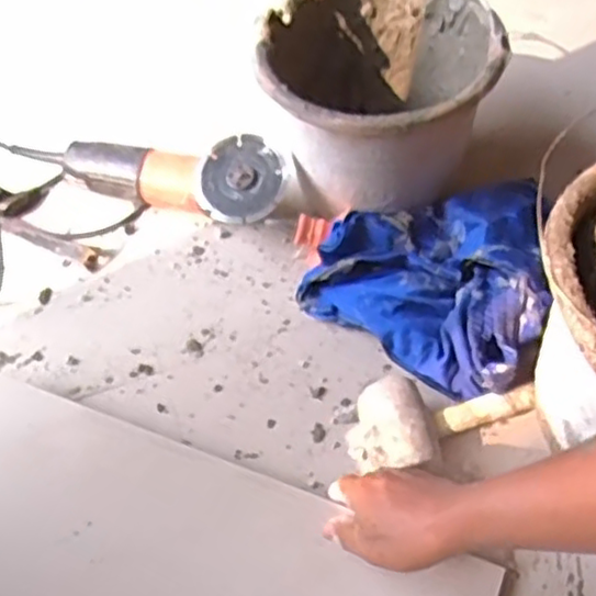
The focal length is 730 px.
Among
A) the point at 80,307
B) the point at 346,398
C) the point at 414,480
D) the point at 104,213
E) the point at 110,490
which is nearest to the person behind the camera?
the point at 414,480

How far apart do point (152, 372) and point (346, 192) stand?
0.889ft

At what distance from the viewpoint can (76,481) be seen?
62.0cm

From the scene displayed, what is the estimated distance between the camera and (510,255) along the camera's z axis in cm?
67.5

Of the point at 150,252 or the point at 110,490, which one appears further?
the point at 150,252

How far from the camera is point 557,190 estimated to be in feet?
2.916

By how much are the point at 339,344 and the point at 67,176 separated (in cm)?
38.3

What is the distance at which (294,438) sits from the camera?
2.186 feet

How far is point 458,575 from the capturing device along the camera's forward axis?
539 millimetres

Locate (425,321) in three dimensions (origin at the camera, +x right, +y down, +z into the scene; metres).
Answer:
(0.123, 0.022, 0.693)

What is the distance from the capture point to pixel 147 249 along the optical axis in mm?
838

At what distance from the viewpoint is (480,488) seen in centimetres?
44.5

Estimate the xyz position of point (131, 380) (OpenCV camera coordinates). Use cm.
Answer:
(-15.9, 7.9, 72.3)

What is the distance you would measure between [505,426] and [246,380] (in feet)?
0.816

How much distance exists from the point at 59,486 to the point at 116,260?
286 millimetres

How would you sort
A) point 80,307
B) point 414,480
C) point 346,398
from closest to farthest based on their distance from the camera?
1. point 414,480
2. point 346,398
3. point 80,307

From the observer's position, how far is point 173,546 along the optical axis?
1.914 ft

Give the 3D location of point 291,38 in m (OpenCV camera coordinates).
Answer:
(-0.006, -0.288, 0.817)

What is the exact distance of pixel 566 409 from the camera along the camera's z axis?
0.548 meters

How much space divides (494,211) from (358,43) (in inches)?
11.92

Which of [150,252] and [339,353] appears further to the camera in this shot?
[150,252]

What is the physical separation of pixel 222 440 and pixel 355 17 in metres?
0.518

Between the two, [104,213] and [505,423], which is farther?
[104,213]
